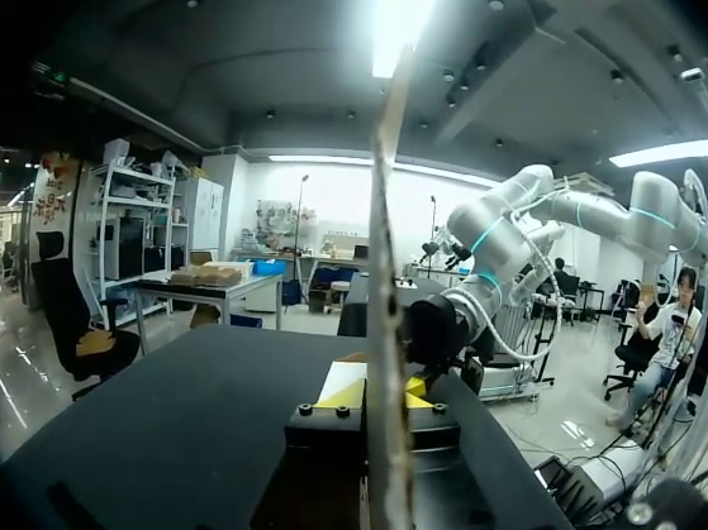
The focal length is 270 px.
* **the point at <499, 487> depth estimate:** 0.19m.
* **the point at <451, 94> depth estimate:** 2.95m.
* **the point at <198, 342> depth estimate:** 0.57m.
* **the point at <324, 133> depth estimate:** 4.17m.
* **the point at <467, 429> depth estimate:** 0.32m.
